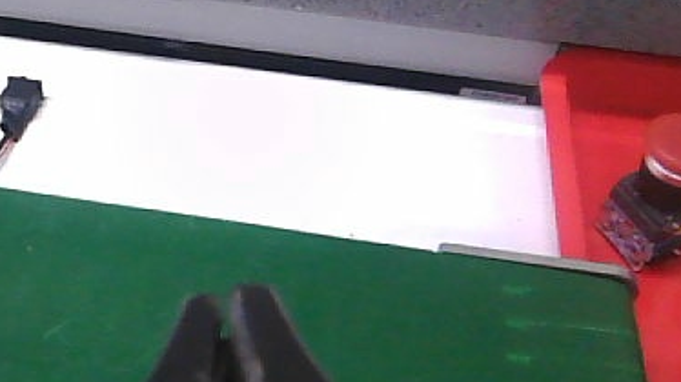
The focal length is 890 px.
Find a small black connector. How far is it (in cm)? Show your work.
Pixel: (20, 100)
Edge pixels: (3, 134), (30, 80)
Span in the image = sqrt((30 - 3)**2 + (134 - 80)**2) = 60 px
Physical span ~ 3.6 cm
Distance from the camera = focal length * physical span / span in the image = 890 * 3.6 / 60 = 53.4 cm
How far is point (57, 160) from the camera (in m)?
0.498
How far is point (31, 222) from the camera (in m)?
0.378
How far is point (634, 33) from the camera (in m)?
0.474
